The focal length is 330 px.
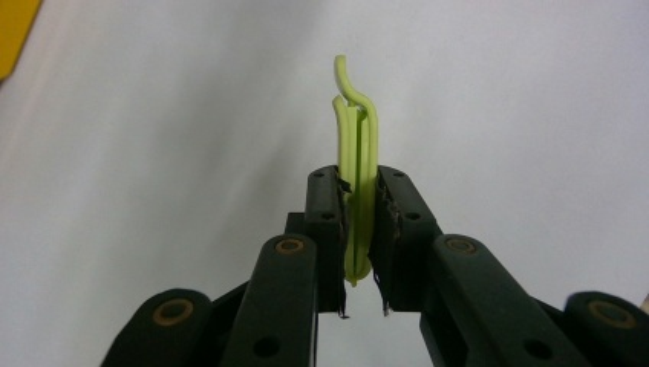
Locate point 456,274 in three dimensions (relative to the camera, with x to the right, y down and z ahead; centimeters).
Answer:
(2.5, 1.7, 6.2)

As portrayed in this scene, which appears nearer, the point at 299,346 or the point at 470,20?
the point at 299,346

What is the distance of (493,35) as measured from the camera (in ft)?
0.534

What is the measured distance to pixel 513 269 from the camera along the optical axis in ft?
0.569

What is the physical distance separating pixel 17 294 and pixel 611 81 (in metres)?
0.326

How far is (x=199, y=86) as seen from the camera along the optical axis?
0.166 meters

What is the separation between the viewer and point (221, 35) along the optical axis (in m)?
0.163

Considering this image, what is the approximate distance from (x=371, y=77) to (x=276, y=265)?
0.126 m

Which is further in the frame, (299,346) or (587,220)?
(587,220)

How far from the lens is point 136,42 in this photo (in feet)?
0.536

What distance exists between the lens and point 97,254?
17.4 centimetres

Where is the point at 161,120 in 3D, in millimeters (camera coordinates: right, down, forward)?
(-82, -32, 167)

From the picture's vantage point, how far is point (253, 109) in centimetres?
16.7

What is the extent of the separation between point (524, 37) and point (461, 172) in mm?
73

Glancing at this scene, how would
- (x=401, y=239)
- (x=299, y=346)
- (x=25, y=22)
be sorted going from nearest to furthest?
(x=299, y=346), (x=401, y=239), (x=25, y=22)

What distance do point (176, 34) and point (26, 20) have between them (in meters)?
0.071

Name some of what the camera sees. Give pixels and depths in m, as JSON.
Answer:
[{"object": "slim lime-green plastic clip", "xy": [355, 161], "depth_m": 0.096}]

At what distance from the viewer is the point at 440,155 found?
16.9 cm
